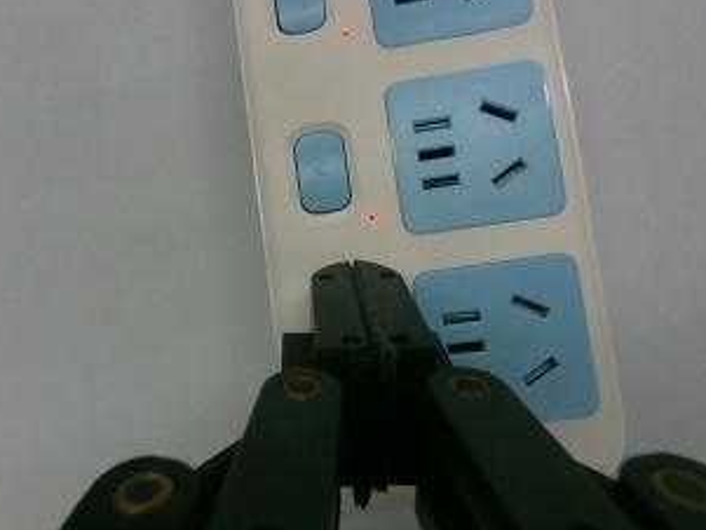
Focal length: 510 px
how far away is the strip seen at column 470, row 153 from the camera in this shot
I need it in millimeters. It's about 112 millimeters away.
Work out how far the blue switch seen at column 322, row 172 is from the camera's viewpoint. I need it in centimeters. It's about 11.3 centimeters away.
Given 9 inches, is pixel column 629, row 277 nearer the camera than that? yep
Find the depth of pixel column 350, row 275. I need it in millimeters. Estimated at 110 millimeters.
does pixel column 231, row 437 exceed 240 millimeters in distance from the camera nope
